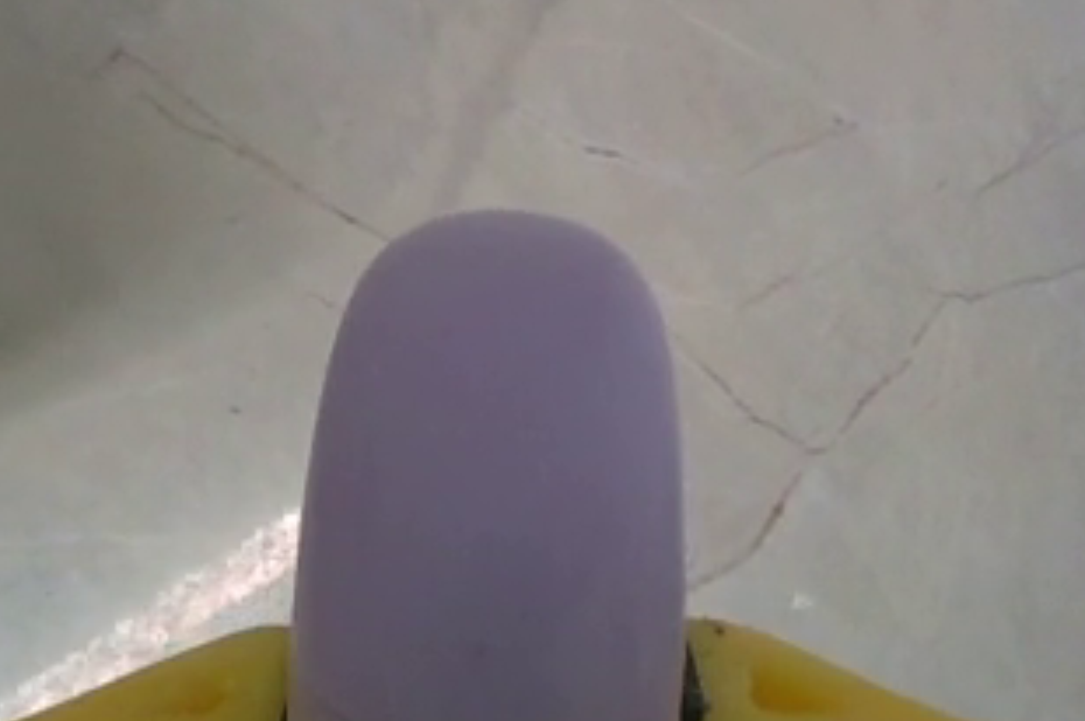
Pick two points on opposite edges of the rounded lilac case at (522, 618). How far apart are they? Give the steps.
Actual size ≈ 1.9 cm
Endpoints: (296, 609), (684, 626)
Size in pixels = sqrt((684 - 296)^2 + (626 - 609)^2) = 388 px
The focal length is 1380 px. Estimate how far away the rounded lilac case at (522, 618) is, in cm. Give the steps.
Distance from the camera = focal length * actual size / size in pixels = 1380 * 1.9 / 388 = 6.8 cm
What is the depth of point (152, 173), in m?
0.125
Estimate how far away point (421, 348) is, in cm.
7.0
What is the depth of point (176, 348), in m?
0.128
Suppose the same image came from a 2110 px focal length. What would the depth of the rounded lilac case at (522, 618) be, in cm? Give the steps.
Distance from the camera = focal length * actual size / size in pixels = 2110 * 1.9 / 388 = 10.3 cm
